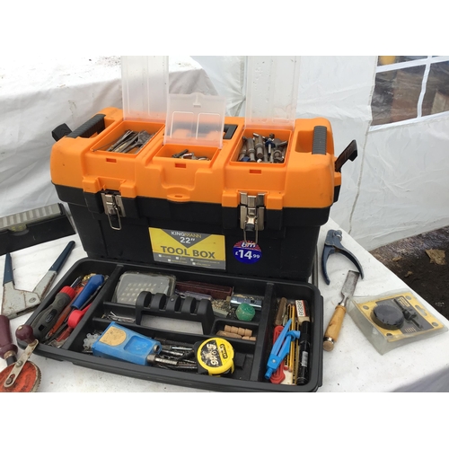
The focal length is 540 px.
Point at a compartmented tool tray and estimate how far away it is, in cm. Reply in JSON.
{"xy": [196, 314], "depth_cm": 88.6}
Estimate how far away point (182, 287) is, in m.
0.983
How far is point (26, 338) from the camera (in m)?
0.833
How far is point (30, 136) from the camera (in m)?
1.105
